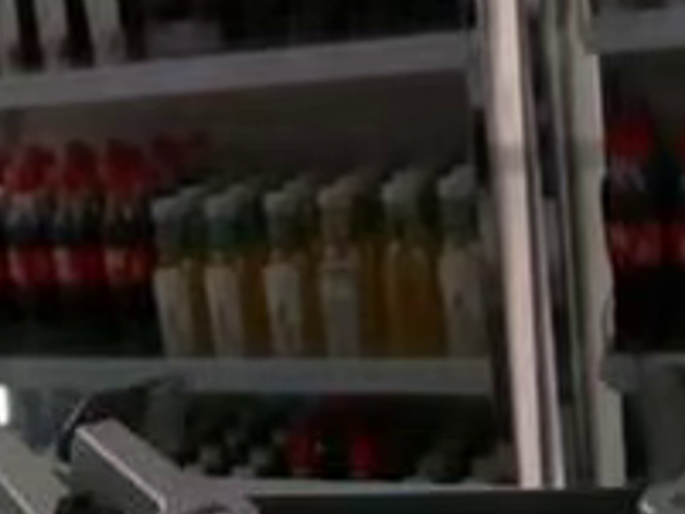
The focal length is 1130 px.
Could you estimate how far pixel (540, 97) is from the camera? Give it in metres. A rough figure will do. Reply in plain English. The scene depth at pixel (540, 97) is 1.2 metres.
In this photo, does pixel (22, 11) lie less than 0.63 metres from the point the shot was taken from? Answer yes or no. no
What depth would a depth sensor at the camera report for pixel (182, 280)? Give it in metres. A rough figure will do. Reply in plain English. In camera coordinates, pixel (182, 280) has a depth of 1.4 metres.
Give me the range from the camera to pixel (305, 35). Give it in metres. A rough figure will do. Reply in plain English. Measured from the camera, pixel (305, 35) is 1.3 metres away.
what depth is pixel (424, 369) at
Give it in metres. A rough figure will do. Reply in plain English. In this image, the depth of pixel (424, 369) is roughly 1.3 metres.
